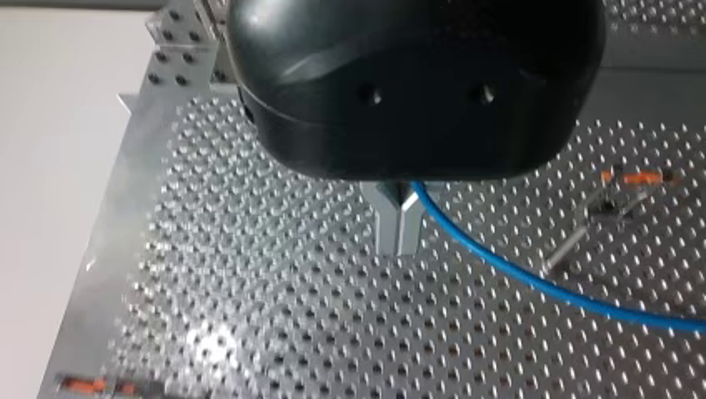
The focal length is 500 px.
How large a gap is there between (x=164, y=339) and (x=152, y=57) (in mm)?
310

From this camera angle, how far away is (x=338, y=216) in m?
0.463

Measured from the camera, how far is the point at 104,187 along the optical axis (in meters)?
0.500

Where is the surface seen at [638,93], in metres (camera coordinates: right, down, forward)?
(0.277, -0.120, 0.503)

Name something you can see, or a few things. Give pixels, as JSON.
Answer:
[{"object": "cable", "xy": [533, 278]}]

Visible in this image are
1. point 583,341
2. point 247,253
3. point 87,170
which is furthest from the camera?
point 87,170

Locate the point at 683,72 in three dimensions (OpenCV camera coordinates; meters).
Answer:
(0.327, -0.144, 0.510)

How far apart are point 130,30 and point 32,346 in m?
0.371

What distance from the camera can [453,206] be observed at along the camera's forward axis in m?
0.460

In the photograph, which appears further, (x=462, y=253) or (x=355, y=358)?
(x=462, y=253)

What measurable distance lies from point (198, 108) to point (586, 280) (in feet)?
1.323

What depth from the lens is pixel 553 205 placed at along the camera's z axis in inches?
17.92

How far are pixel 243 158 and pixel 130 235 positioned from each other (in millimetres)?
125

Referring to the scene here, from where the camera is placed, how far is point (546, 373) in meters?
0.401

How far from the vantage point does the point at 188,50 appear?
0.554 meters

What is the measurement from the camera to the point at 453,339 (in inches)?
16.18

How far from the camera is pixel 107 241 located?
46.4cm

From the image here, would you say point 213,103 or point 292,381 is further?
point 213,103
